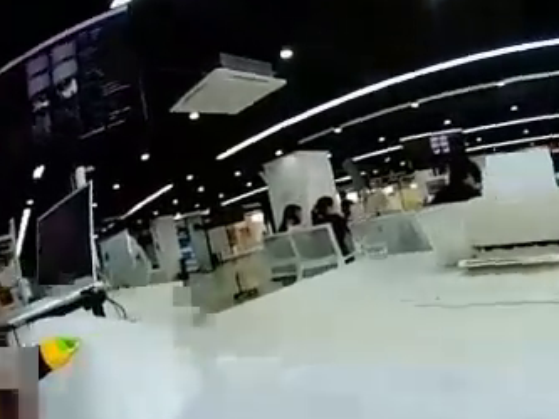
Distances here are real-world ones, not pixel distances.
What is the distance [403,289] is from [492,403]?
1.847ft

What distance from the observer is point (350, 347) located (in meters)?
0.46

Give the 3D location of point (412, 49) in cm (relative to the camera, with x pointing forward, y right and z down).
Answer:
(344.8, 134.6, -185.1)

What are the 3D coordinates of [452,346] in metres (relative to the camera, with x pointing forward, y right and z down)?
(0.355, 0.202, 0.155)

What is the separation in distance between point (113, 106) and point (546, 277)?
3682 mm

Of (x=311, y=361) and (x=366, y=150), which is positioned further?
(x=366, y=150)

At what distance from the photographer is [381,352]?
0.40 metres

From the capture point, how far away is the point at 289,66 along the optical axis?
3504mm

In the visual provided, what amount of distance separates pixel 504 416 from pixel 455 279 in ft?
1.89

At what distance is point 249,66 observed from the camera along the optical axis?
3259 millimetres

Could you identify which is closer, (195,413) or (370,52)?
(195,413)

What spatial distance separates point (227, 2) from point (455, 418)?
9.665 ft

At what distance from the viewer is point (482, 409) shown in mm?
204

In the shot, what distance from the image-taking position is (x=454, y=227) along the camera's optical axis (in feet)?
2.40

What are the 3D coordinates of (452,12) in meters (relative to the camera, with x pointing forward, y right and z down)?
(2.800, 1.535, -2.059)

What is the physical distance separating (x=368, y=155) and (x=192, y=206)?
277.8cm

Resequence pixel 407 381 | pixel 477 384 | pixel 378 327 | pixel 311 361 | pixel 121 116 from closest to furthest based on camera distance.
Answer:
pixel 477 384
pixel 407 381
pixel 311 361
pixel 378 327
pixel 121 116

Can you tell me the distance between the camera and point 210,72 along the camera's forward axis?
9.938ft

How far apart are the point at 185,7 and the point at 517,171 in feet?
8.37

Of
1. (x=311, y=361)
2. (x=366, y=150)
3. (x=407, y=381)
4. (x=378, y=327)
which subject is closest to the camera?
(x=407, y=381)

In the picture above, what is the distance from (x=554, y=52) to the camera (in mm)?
3266

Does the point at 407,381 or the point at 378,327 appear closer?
the point at 407,381

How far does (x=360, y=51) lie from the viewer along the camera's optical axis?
343.0 centimetres
